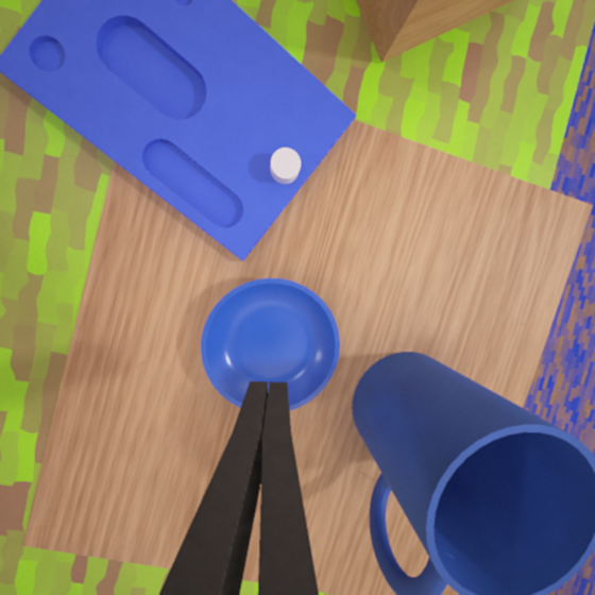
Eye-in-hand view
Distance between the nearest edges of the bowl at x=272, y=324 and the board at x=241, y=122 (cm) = 1.5
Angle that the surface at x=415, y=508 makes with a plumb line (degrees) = 0
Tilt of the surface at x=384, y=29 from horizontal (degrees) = 90
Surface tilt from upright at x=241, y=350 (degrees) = 90
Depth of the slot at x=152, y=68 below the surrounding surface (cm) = 0.7
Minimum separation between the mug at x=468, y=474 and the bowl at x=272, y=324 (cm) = 2.4
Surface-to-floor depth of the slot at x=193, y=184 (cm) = 0.5
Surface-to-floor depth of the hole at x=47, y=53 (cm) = 0.4
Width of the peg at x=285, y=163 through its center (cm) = 1.7
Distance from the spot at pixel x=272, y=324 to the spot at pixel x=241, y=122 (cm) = 12.3
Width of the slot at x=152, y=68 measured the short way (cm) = 3.2
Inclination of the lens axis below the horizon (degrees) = 82
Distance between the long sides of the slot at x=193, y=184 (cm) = 2.2
